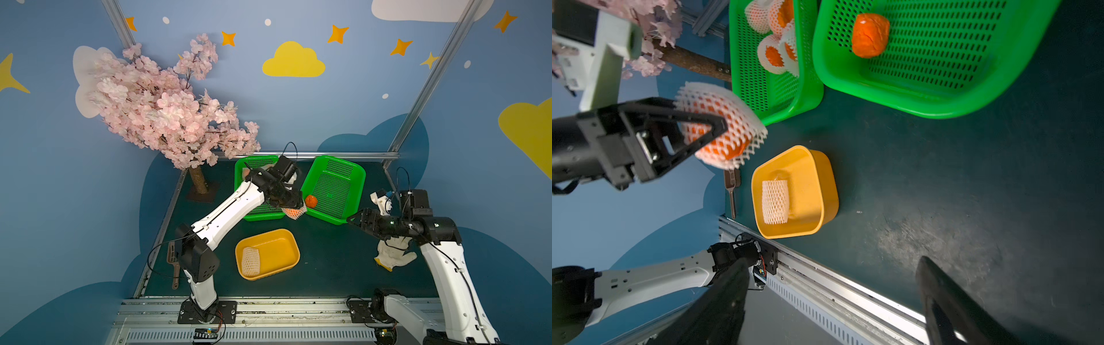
Measured left/right from the fingertips, the orange at (731, 150) sits 12 centimeters to the left.
The axial distance from the jaws to the orange at (731, 150) is 15 centimeters.
